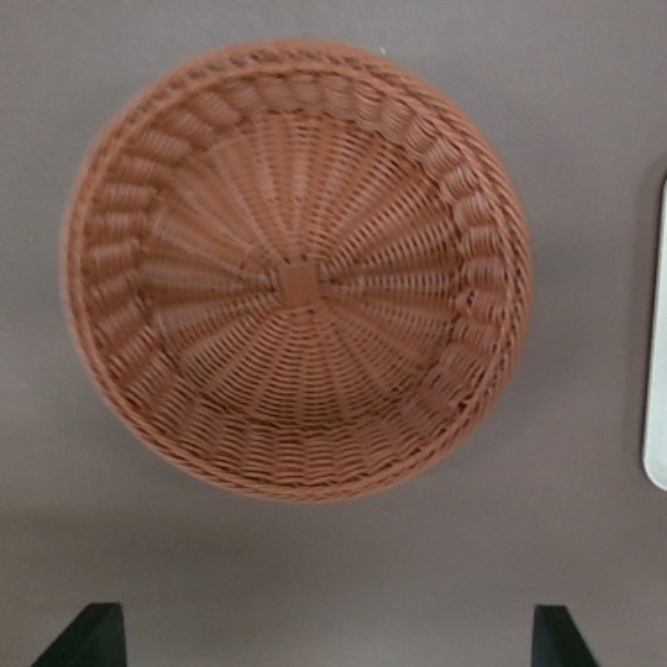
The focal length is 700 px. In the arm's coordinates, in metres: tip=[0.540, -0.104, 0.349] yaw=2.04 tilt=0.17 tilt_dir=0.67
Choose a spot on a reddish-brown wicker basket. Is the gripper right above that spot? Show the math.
Reddish-brown wicker basket: at (297, 263)
Where the gripper would land: (347, 308)
Offset right in the picture ~ -0.032 m
Offset up in the picture ~ 0.031 m
Picture right, in the arm's axes = (cos(yaw), sin(yaw)) = (cos(2.04), sin(2.04)) = (-0.452, 0.892)
Picture up, in the arm's axes = (-sin(yaw), cos(yaw)) = (-0.892, -0.452)
Move = offset right * picture right + offset up * picture up = -0.032 * (-0.452, 0.892) + 0.031 * (-0.892, -0.452) = (-0.013, -0.043) m
Target = tip + move = (0.540, -0.104) + (-0.013, -0.043) = (0.527, -0.147) m
Distance to move = sqrt((-0.013)**2 + (-0.043)**2) = 0.045 m
Lined up (within 0.02 m)? 0.045 >= 0.02, so no
